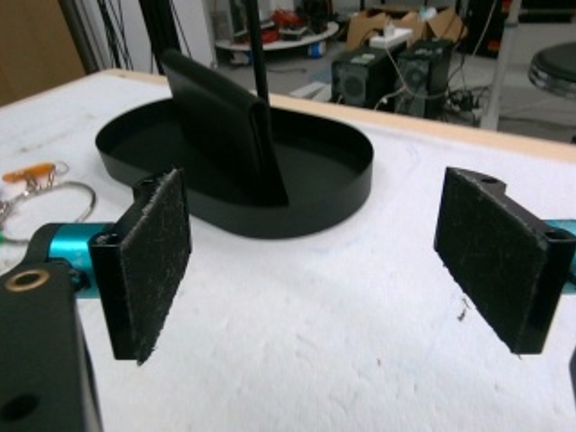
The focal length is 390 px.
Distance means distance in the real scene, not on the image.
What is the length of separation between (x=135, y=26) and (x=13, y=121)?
127.5cm

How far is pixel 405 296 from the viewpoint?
0.236 m

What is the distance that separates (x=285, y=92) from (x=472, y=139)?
206.9cm

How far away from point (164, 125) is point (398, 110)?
144.8cm

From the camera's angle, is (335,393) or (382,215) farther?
(382,215)

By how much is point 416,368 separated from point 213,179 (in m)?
0.240

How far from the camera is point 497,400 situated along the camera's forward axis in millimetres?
183

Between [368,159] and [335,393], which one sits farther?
[368,159]

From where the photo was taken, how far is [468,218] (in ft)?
0.324

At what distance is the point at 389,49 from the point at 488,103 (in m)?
0.470

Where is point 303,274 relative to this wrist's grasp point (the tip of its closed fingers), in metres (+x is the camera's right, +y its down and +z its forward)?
(0.003, 0.032, 0.145)

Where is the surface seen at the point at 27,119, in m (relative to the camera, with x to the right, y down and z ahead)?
(-0.368, -0.136, 0.544)

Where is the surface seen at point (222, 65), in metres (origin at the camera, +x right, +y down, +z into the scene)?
(-0.496, -1.134, 2.938)

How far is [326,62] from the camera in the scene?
9.079 feet

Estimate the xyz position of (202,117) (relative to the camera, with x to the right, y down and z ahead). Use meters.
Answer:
(-0.077, -0.088, 0.349)

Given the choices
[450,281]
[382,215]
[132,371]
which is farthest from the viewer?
[382,215]

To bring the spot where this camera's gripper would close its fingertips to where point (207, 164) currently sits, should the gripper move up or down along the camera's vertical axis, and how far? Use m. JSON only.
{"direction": "up", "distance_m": 0.057}

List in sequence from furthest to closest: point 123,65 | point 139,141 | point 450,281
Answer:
point 123,65, point 139,141, point 450,281

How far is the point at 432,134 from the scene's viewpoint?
414mm

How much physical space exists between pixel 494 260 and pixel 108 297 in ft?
0.271

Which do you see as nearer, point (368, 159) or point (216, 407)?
point (216, 407)

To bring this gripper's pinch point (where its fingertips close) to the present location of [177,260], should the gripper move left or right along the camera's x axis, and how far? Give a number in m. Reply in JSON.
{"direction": "left", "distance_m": 0.037}

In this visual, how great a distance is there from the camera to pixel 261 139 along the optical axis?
272 mm

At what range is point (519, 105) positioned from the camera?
1899 millimetres

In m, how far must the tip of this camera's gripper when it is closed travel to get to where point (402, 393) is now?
0.121

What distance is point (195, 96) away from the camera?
0.338 metres

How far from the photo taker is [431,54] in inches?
62.63
